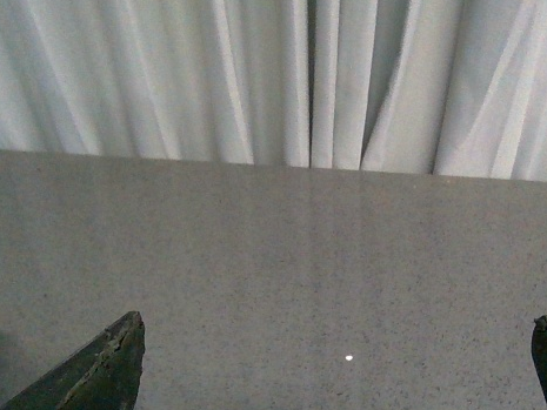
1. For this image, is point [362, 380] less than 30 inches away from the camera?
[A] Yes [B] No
[A]
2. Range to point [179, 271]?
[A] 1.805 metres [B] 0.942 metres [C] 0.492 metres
[C]
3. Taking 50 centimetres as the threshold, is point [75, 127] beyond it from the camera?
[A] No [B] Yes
[B]
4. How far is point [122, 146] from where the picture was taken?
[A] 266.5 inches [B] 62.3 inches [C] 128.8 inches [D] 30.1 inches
[D]
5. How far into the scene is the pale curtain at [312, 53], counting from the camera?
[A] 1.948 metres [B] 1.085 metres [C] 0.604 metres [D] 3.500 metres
[C]
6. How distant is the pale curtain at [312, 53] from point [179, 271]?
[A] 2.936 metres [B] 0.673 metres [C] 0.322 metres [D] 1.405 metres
[C]
